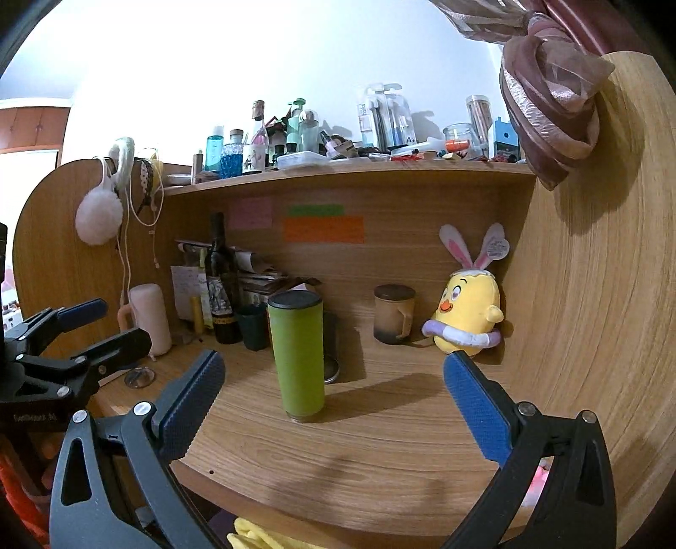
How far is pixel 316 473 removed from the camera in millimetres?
243

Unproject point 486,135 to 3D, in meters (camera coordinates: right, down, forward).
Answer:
(0.310, -0.293, 0.398)

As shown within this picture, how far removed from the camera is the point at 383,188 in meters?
0.568

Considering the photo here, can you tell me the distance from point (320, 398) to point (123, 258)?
0.507 m

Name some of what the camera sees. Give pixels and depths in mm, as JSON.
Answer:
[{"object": "brown mug", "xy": [394, 319], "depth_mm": 535}, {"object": "yellow plush chick", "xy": [467, 312], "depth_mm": 430}]

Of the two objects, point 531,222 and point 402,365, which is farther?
point 402,365

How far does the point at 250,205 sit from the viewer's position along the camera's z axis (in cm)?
67.6

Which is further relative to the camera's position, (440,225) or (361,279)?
(361,279)

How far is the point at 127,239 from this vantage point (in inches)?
17.65

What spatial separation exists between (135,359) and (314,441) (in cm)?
26.4

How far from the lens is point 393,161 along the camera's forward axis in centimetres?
34.8

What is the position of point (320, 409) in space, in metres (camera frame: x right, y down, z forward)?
(-0.017, 0.180, 0.336)

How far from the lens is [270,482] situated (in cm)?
22.6

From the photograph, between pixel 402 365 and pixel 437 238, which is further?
pixel 437 238

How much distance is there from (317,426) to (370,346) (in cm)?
26.4

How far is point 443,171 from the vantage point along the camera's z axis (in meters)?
0.340

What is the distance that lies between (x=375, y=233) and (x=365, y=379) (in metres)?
0.332

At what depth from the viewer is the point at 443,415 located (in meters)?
0.326
